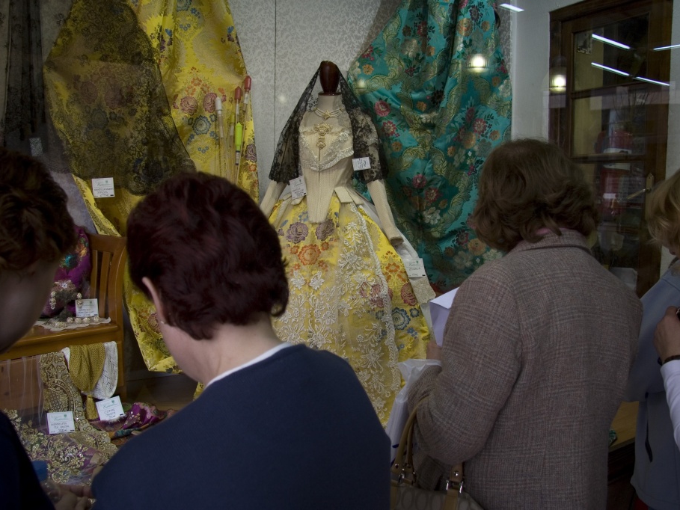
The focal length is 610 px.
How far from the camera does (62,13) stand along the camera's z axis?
259 cm

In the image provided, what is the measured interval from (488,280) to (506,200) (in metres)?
0.19

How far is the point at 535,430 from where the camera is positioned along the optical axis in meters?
1.12

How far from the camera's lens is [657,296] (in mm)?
1499

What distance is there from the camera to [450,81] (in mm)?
2963

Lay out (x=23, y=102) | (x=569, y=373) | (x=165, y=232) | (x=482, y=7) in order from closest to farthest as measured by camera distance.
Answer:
(x=165, y=232)
(x=569, y=373)
(x=23, y=102)
(x=482, y=7)

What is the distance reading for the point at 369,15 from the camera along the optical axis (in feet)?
10.6

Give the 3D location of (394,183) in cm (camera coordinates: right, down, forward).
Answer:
(28, -36, 308)

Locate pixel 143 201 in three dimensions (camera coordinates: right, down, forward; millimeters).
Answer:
(-255, -69, 790)

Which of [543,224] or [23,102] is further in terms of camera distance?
[23,102]

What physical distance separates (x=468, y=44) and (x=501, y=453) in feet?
7.54

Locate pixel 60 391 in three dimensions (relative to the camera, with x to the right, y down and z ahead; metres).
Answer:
(-1.14, 0.56, 2.49)

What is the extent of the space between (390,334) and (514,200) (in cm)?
127

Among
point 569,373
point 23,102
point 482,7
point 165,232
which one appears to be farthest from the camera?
point 482,7

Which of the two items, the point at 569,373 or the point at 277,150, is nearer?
the point at 569,373

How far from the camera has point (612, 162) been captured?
2635 mm

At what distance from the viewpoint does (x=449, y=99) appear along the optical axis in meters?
2.97

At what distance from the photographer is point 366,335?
2367 mm

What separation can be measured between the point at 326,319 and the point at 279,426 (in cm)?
170

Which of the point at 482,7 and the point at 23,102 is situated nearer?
the point at 23,102

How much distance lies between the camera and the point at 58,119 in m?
2.56

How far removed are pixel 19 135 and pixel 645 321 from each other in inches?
93.3

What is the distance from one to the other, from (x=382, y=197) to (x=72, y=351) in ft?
4.77
